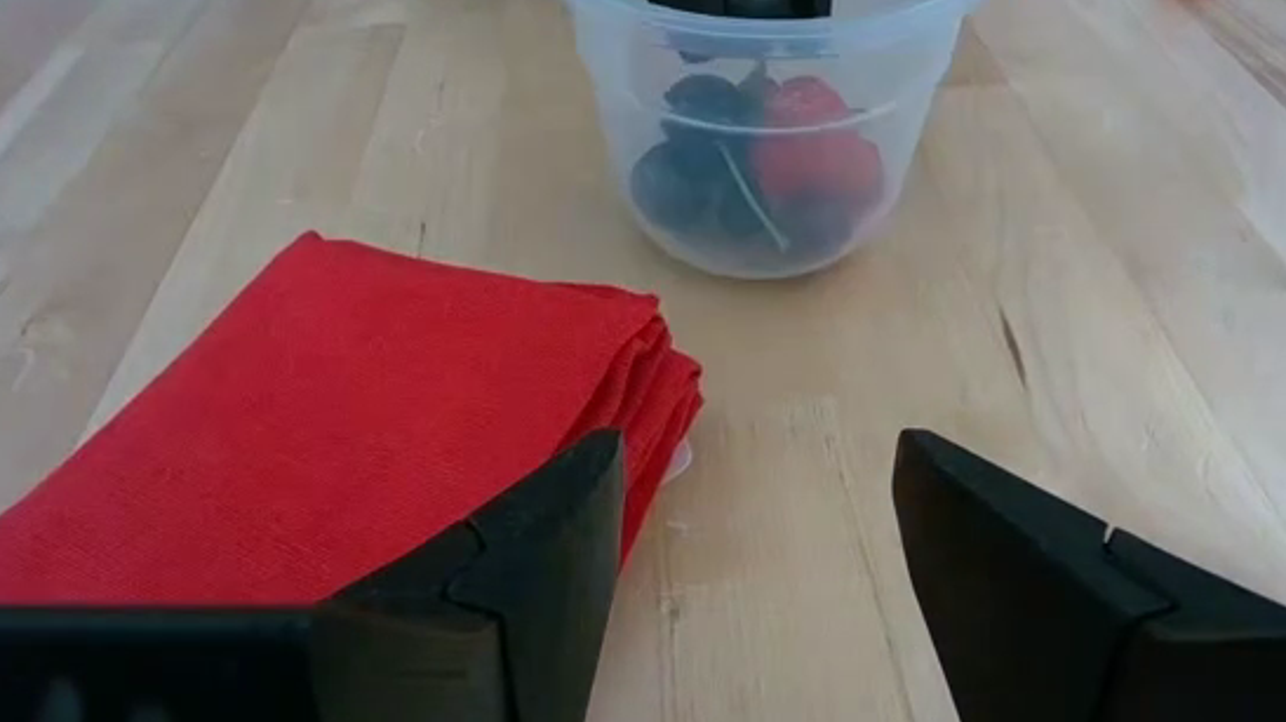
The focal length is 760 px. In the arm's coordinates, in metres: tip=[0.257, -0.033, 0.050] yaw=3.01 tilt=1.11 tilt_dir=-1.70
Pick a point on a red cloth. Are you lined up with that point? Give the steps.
Red cloth: pixel (393, 377)
Going straight down, the gripper lands at: (749, 637)
Offset right in the image ≈ -0.073 m
Offset up in the image ≈ 0.040 m
Image right, in the arm's axes = (cos(yaw), sin(yaw)) = (cos(3.01), sin(3.01)) = (-0.991, 0.131)
Image up, in the arm's axes = (-sin(yaw), cos(yaw)) = (-0.131, -0.991)
Move = offset right * image right + offset up * image up = -0.073 * (-0.991, 0.131) + 0.040 * (-0.131, -0.991) = (0.067, -0.049) m
Goal = tip + move = (0.257, -0.033) + (0.067, -0.049) = (0.324, -0.082) m
Length of the move = sqrt(0.067^2 + (-0.049)^2) = 0.083 m
Lined up (within 0.02 m)? 0.083 >= 0.02, so no
